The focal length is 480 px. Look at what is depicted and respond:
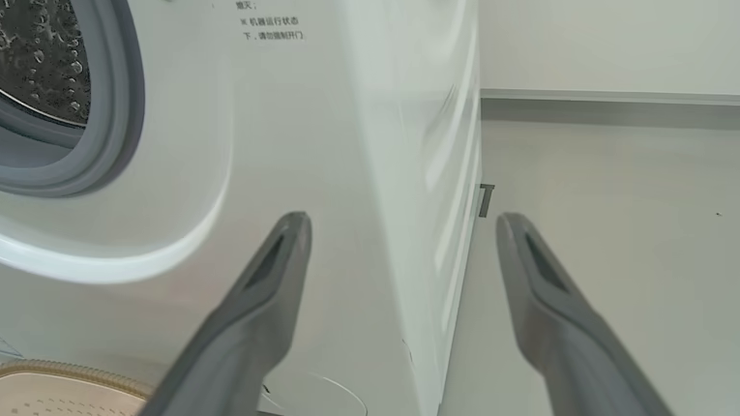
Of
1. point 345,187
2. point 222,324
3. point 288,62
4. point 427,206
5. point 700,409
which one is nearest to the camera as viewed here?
point 222,324

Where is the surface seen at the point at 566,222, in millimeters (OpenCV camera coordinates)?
(273, 22, 661)

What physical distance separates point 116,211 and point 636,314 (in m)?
0.532

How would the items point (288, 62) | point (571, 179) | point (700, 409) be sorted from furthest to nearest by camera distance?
1. point (571, 179)
2. point (700, 409)
3. point (288, 62)

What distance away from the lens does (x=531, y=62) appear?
775 millimetres

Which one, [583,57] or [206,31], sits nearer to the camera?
[206,31]

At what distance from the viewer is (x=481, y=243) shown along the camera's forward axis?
0.652m

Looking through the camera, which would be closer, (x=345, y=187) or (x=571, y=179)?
(x=345, y=187)

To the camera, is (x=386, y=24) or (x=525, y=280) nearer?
(x=525, y=280)

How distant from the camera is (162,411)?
62 millimetres

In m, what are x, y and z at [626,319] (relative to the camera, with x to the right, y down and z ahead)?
(0.288, 0.126, 0.534)

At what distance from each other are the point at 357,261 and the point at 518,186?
51.6cm

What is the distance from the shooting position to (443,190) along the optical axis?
1.310 feet

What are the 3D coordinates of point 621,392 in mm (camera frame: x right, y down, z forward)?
(33, 25, 64)

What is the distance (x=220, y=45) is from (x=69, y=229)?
0.845 feet

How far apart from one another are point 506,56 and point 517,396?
537 mm

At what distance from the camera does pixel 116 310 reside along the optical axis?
1.329 ft

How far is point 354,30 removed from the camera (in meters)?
0.190

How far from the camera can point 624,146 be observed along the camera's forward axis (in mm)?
770

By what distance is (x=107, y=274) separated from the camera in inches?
14.89

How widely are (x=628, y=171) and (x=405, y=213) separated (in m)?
0.575

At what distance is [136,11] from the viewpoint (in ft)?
0.739

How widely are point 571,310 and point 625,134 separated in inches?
32.67
